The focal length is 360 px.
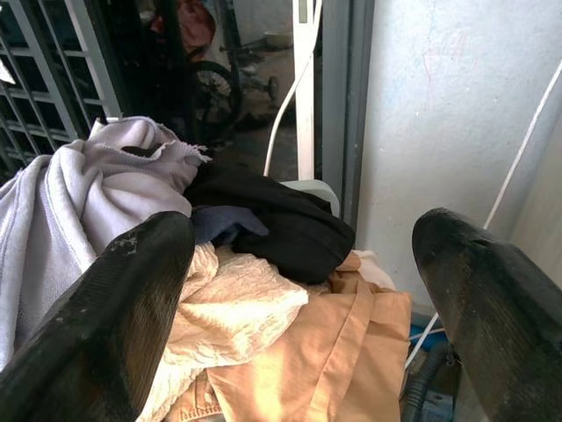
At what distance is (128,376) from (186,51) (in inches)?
40.08

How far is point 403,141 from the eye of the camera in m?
0.70

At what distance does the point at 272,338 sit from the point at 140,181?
124 mm

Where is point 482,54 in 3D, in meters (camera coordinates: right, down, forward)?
(0.313, -0.246, 0.561)

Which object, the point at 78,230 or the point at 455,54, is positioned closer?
the point at 78,230

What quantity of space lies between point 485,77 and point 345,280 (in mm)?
483

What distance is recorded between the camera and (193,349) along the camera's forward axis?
0.20m

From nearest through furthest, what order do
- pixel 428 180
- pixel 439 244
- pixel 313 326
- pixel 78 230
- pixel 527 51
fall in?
pixel 439 244 < pixel 78 230 < pixel 313 326 < pixel 527 51 < pixel 428 180

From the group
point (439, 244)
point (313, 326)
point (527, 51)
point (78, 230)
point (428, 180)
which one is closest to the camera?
point (439, 244)

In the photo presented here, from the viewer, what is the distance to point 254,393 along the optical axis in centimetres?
21.4

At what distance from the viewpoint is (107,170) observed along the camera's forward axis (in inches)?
8.64

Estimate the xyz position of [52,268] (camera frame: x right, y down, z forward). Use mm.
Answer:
(-119, 30, 183)

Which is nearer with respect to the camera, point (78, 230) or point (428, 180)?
point (78, 230)

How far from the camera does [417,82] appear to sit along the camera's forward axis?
0.62 meters

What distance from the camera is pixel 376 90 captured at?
2.153 feet

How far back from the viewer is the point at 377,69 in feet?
2.08

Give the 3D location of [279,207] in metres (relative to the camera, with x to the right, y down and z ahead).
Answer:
(-0.003, -0.002, 0.280)

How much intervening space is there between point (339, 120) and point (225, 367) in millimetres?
546

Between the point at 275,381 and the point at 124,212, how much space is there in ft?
0.44

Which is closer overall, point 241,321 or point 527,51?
point 241,321

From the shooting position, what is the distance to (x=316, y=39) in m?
0.64

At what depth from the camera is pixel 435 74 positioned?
60.6cm

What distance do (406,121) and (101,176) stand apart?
59.0 cm
